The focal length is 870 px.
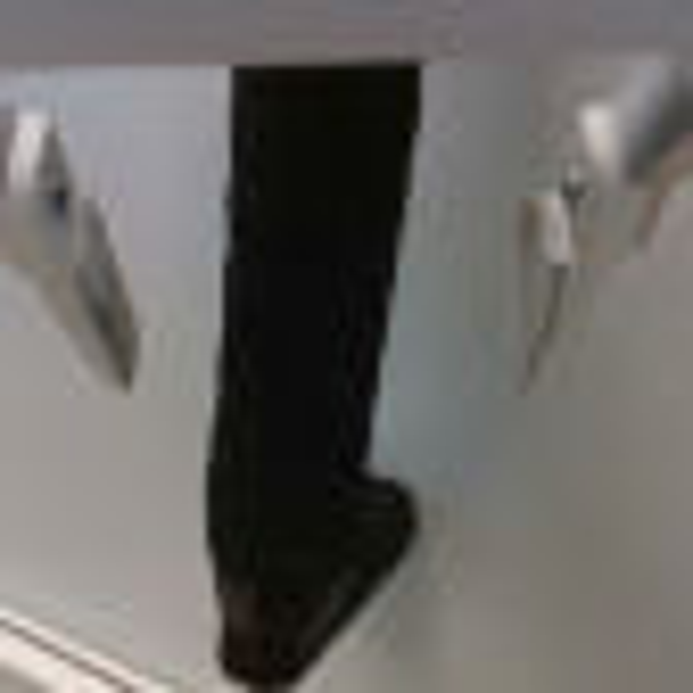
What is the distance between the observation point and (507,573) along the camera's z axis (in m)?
0.311

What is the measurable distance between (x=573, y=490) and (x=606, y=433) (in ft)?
0.082

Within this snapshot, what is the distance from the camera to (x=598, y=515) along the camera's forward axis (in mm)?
290

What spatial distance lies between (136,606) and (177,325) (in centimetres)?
14.7

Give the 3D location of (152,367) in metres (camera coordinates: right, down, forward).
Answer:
(-0.082, 0.008, 0.352)

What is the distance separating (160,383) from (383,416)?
0.099m

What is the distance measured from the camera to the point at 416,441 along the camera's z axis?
0.308 metres

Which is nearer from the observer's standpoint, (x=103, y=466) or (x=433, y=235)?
(x=433, y=235)

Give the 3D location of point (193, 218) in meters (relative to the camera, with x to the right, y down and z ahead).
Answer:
(-0.059, -0.047, 0.318)

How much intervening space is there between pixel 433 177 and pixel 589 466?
0.351 feet

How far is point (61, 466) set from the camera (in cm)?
39.2

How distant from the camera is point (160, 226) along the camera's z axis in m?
0.324

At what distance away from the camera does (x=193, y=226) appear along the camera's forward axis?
32.0cm

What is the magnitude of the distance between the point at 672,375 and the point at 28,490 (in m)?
0.292

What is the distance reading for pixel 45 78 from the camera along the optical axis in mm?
322

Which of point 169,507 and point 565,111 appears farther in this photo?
point 169,507

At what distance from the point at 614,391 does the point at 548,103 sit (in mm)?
91

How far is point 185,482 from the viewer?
1.201 ft

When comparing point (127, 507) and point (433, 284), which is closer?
point (433, 284)

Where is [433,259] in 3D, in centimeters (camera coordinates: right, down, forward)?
(2.5, -2.9, 28.2)

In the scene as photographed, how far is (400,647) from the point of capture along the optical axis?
1.116 ft
